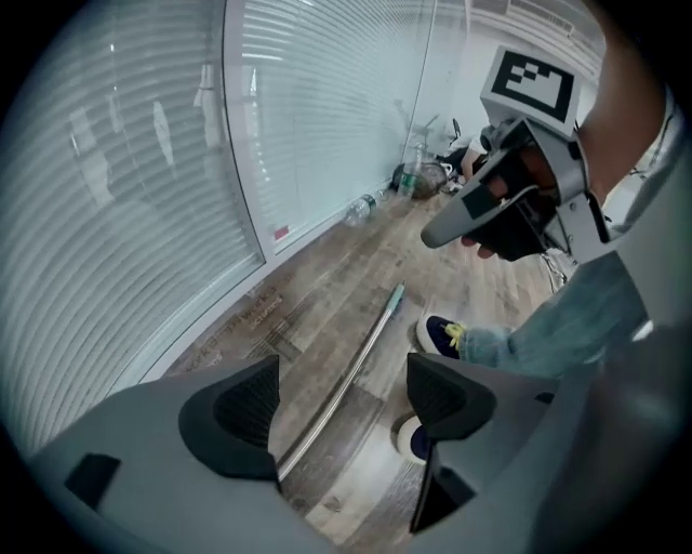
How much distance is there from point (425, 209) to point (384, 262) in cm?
56.6

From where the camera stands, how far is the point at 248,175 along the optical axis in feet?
0.83

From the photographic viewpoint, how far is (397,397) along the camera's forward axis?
0.28 m

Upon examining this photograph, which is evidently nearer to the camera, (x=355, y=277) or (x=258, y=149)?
(x=258, y=149)

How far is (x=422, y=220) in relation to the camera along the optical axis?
0.75 metres

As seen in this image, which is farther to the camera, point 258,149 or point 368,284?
point 368,284

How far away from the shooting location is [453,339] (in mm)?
313

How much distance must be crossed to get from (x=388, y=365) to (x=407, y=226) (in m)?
0.58

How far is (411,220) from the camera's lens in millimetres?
731

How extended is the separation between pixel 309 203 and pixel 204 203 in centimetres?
30.3

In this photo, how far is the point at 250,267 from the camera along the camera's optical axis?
1.300 ft

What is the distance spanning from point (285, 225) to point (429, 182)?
84.5cm

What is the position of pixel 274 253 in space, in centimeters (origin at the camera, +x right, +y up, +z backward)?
(-20.2, 6.4, -42.5)

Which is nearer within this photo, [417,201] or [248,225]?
[248,225]

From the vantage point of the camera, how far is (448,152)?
1.17m

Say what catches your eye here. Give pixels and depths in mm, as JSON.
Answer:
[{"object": "metal handle", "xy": [344, 384], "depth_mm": 286}]

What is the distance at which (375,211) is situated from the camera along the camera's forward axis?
2.425ft

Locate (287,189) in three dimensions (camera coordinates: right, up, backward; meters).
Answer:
(-0.155, 0.223, -0.377)
